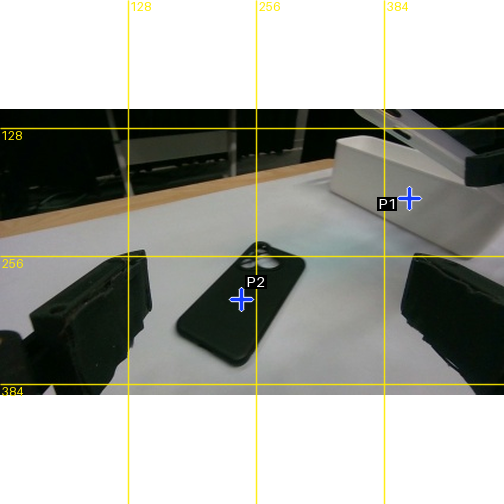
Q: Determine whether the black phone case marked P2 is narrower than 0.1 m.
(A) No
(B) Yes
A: (B) Yes
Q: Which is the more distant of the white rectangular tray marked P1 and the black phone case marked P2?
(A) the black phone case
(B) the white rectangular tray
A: (B) the white rectangular tray
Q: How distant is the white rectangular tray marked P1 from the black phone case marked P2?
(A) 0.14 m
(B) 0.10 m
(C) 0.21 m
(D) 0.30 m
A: (D) 0.30 m
